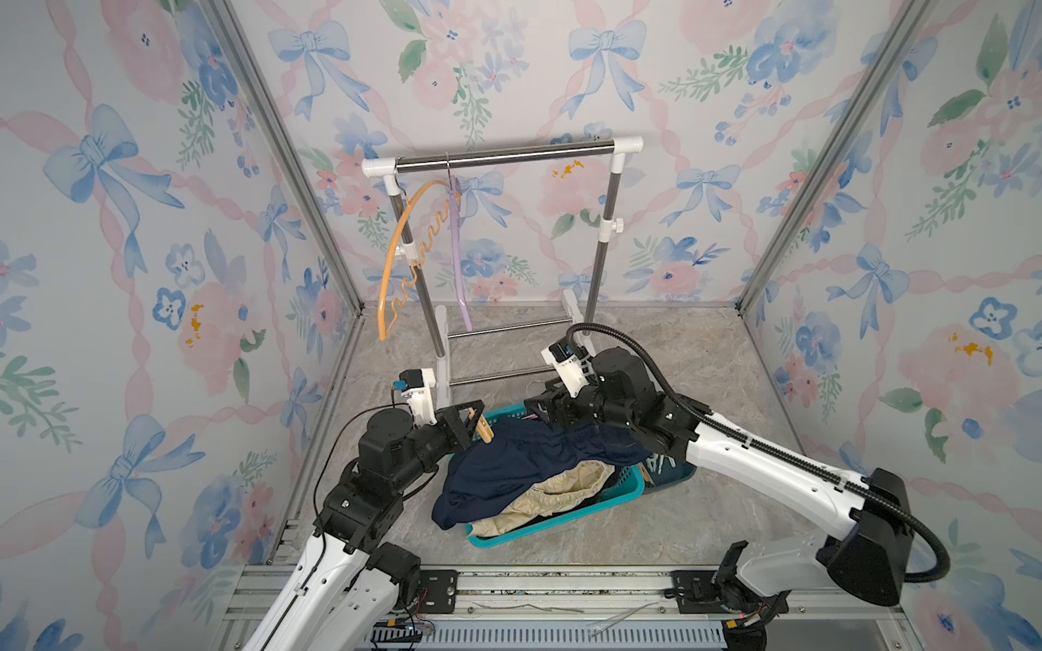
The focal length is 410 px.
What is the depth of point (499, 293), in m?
1.24
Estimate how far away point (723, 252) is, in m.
1.14
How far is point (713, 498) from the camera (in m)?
0.87
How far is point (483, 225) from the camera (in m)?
1.06
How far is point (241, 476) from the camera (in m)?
0.77
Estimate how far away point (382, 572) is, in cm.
64.6
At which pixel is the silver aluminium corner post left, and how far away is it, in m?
(315, 209), 0.989 m
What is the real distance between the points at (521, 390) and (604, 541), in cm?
39.9
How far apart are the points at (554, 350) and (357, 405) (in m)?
0.62
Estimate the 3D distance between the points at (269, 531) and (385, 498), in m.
0.54
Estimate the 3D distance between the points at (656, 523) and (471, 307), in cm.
76.2
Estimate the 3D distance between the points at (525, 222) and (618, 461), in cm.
64.3
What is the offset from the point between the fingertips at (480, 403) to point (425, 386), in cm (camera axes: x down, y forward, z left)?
-3.7, -7.3, 7.6
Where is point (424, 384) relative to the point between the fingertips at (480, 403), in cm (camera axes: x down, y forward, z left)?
-4.1, -7.3, 7.9
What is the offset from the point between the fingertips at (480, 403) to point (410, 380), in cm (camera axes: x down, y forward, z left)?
-4.7, -8.3, 9.7
